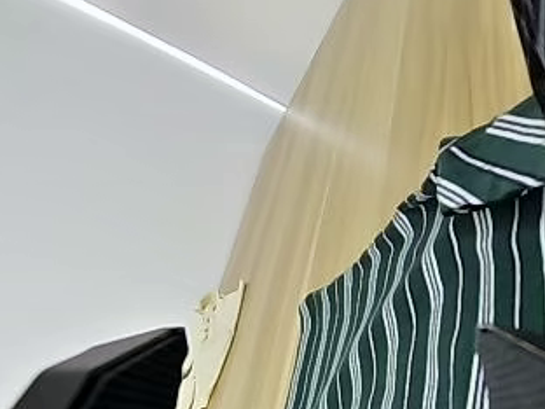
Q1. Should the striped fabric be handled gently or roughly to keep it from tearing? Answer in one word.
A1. Gently

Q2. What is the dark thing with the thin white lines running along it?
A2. Striped green fabric, perhaps a garment

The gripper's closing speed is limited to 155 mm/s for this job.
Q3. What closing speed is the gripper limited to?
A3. The gripper's closing speed is limited to 155 mm/s.

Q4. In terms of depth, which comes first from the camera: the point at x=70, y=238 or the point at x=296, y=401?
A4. the point at x=296, y=401

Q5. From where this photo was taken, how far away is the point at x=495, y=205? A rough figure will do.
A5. about 222 millimeters

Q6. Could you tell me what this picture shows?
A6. A tilted close-up shows dark green cloth with white stripes on a light wood-look surface, with a pale cream piece near a plain whitish area and black gripper fingers at the lower edges.

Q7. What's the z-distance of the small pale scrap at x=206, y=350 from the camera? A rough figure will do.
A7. about 693 millimeters

